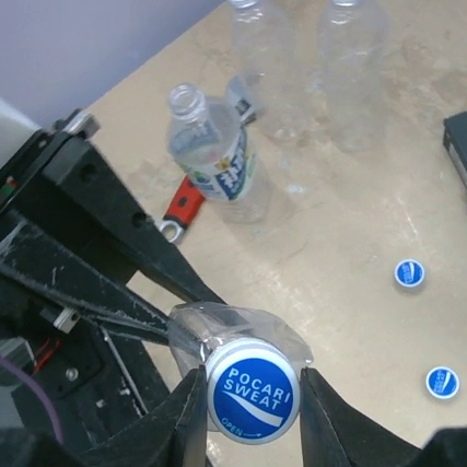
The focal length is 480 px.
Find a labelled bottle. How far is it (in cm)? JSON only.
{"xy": [261, 25], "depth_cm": 43.6}
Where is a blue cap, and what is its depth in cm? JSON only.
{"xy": [409, 269], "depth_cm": 47.7}
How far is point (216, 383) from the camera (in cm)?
13.9
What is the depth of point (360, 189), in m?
0.538
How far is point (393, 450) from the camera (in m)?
0.079
